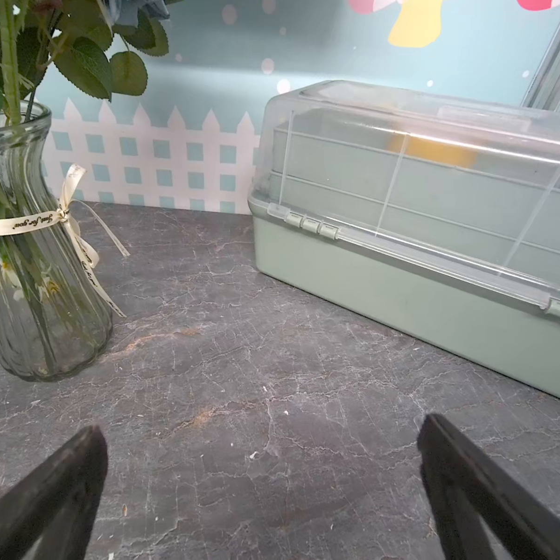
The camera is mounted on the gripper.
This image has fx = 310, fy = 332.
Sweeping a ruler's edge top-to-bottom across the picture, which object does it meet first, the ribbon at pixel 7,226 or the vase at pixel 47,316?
the ribbon
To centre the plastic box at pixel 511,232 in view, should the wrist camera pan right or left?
right
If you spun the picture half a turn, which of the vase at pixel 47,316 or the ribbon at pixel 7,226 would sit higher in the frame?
the vase
